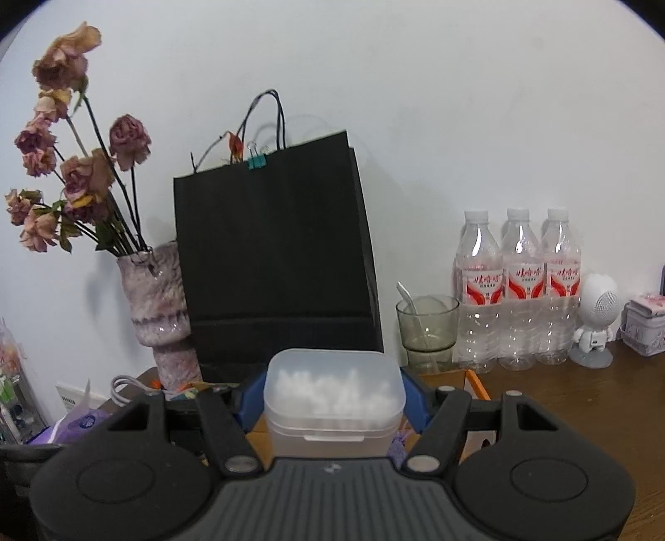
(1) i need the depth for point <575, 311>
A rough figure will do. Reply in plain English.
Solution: Roughly 353 mm from the viewpoint.
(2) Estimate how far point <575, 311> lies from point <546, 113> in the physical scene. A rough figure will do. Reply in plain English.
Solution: Estimated: 303 mm.
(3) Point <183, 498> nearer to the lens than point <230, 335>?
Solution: yes
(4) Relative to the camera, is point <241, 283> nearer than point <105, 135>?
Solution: yes
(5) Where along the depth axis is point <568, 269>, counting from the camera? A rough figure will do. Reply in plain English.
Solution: Approximately 333 mm.
